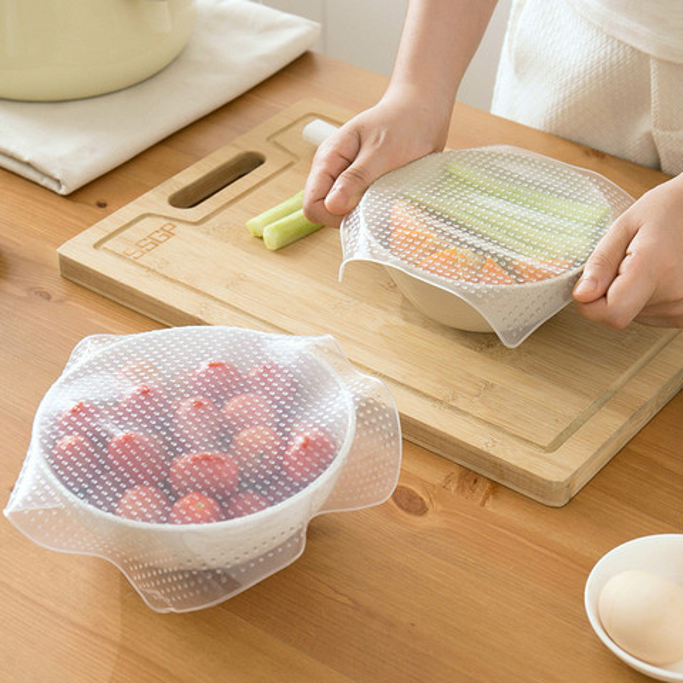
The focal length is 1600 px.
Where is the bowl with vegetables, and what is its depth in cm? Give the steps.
Pixel: (484, 235)
Opposite edges: (342, 238), (629, 204)
Size in pixels = √((629 − 342)² + (238 − 204)²) = 289 px
Actual size ≈ 22.1 cm
Distance = focal length × actual size / size in pixels = 1600 × 22.1 / 289 = 122.4 cm
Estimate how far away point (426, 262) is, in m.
1.185
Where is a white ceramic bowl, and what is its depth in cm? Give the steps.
Pixel: (194, 535)
Opposite edges: (34, 473), (345, 461)
Size in pixels = √((345 − 34)² + (473 − 461)²) = 311 px
Actual size ≈ 19.1 cm
Distance = focal length × actual size / size in pixels = 1600 × 19.1 / 311 = 98.3 cm
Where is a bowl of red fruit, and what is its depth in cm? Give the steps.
Pixel: (192, 444)
Opposite edges: (36, 461), (355, 427)
Size in pixels = √((355 − 36)² + (461 − 427)²) = 321 px
Actual size ≈ 20.3 cm
Distance = focal length × actual size / size in pixels = 1600 × 20.3 / 321 = 101.2 cm
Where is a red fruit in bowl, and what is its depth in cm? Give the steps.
Pixel: (204, 474)
Opposite edges: (168, 475), (238, 473)
Size in pixels = √((238 − 168)² + (475 − 473)²) = 70 px
Actual size ≈ 4.3 cm
Distance = focal length × actual size / size in pixels = 1600 × 4.3 / 70 = 98.3 cm
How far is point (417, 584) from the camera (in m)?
1.060
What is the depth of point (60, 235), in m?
1.388
